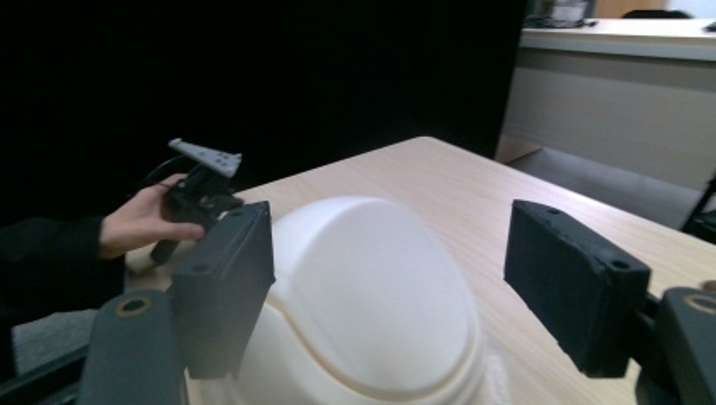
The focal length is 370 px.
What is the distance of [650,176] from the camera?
4.574 ft

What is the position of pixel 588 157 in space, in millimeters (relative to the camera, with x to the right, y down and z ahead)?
(997, -191, 1574)

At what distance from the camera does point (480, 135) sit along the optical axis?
4.906 feet

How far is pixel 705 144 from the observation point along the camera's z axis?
4.028ft

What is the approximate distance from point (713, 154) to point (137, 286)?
166.8cm

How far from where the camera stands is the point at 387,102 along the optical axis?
4.058ft

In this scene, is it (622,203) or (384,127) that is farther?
(622,203)

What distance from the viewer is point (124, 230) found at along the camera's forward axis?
15.27 inches

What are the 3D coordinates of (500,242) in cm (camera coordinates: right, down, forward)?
(18.2, 5.1, 46.5)

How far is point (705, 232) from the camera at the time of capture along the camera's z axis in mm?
869

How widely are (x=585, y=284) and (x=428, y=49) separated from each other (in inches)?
51.59

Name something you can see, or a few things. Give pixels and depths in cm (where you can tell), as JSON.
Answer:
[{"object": "cream domed lid", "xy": [372, 296]}, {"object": "bench", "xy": [439, 181], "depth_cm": 62.2}]

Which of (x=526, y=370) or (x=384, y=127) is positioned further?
(x=384, y=127)

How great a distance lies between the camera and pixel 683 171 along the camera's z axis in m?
1.303

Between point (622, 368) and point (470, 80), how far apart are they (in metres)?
1.422

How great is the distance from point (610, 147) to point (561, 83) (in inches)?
13.46

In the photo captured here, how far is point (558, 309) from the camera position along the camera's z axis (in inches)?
3.10

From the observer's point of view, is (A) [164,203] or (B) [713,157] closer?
(A) [164,203]
